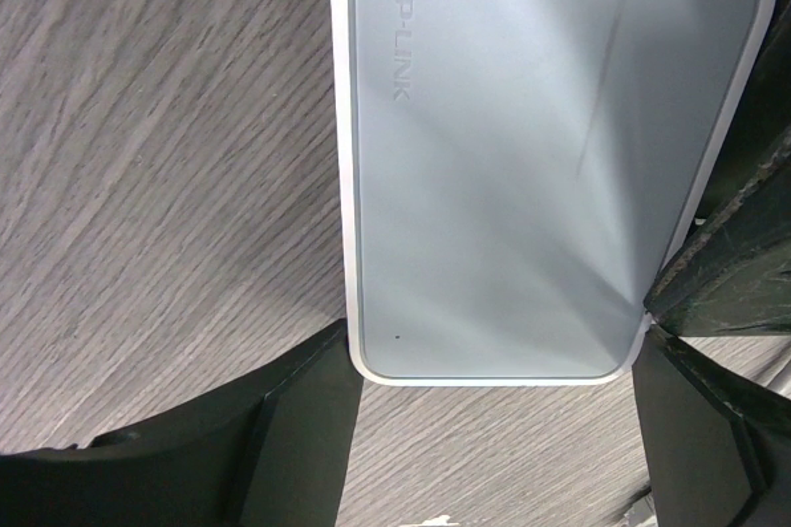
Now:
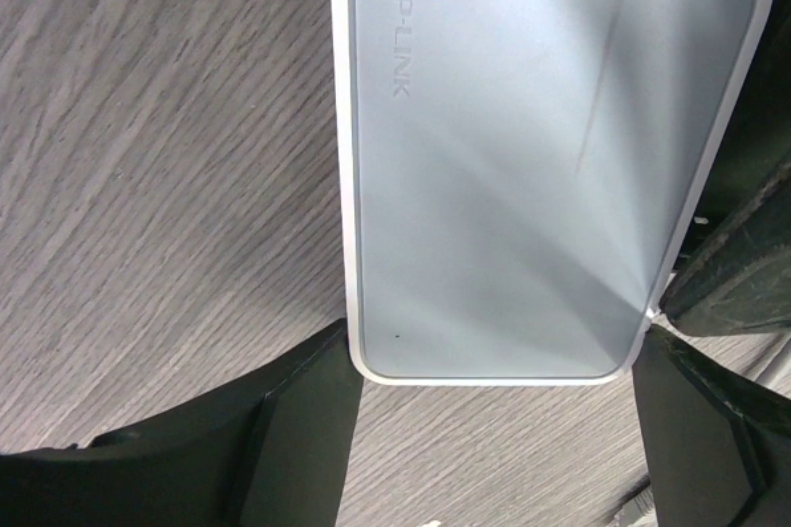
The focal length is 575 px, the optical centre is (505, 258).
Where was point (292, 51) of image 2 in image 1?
[316, 39]
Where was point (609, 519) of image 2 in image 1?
[619, 517]
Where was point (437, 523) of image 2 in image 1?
[446, 517]
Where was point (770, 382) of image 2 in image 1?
[786, 384]
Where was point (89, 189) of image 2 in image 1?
[109, 176]
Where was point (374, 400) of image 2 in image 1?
[384, 395]
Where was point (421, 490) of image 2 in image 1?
[431, 484]
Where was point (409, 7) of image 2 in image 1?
moved
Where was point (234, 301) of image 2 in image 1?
[250, 292]
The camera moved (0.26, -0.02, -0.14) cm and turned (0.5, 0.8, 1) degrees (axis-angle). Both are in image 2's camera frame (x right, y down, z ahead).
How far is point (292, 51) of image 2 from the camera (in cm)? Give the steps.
In image 1: (316, 39)
Lens distortion: small
With the camera's turn undone = (316, 39) rotated by (-0.5, -0.8, -1) degrees = (304, 47)
Shift in x = 304 - 292 = 12 px
Pixels from centre = 304 - 505 = -201 px
Depth = (focal length * move right - pixels from centre * move ahead) / shift = (575 * 0.26 - (-201) * (-0.14)) / 12 = (149.5 - 28.14) / 12 = 121.36 / 12 = 10.1 cm
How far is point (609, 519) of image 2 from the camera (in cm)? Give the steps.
In image 1: (619, 517)
Lens distortion: small
With the camera's turn undone = (619, 517) rotated by (-0.5, -0.8, -1) degrees = (616, 520)
Shift in x = 616 - 609 = 7 px, too small to triangulate
Depth ≈ 25.9 cm
